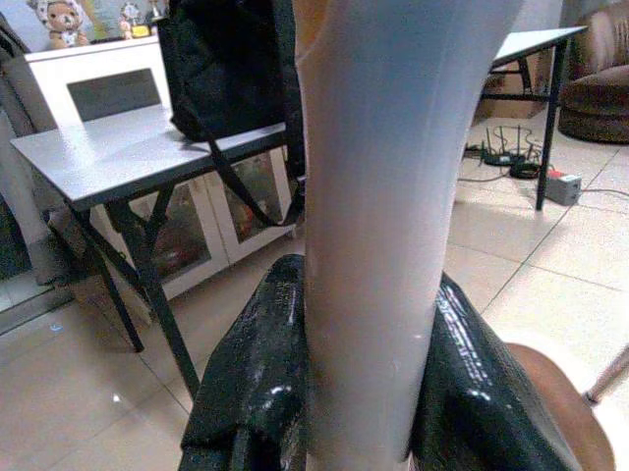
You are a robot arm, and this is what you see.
(1) point (377,447) or point (67,28) nearer to camera
Answer in a sentence.
Solution: That would be point (377,447).
(2) How far is point (192,35) from where the picture was taken? Tell me briefly.
Solution: Estimated at 22.4in.
(3) Am I right that point (412,419) is closer to the camera than point (126,333), or not?
Solution: Yes
(4) Need depth of point (104,180) from the camera. Tell me briefly.
Solution: Approximately 20.8in.
